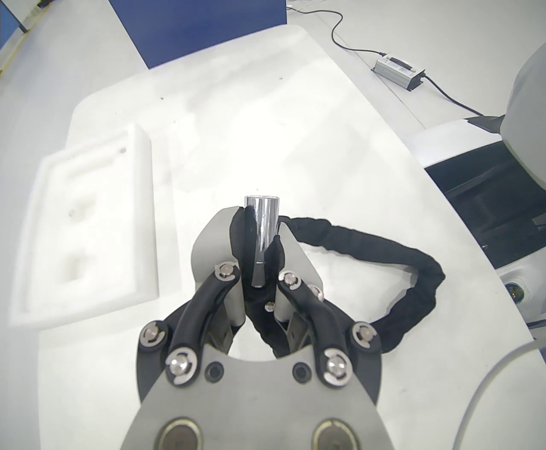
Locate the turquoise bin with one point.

turquoise bin not visible

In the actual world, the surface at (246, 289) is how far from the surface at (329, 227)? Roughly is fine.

17 centimeters

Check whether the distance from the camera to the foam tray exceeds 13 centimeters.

yes

